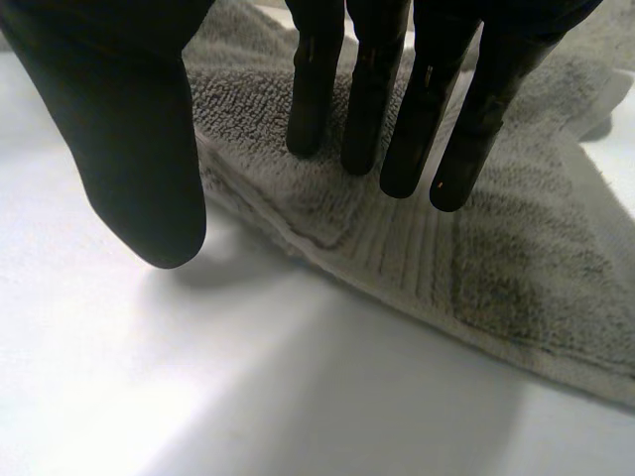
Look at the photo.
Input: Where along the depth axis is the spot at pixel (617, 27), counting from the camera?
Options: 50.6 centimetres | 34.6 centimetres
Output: 50.6 centimetres
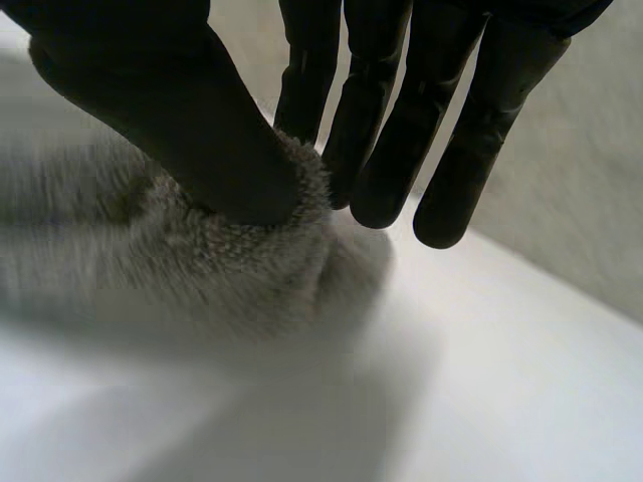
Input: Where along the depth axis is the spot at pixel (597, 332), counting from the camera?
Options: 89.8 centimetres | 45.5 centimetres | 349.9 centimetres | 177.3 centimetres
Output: 45.5 centimetres
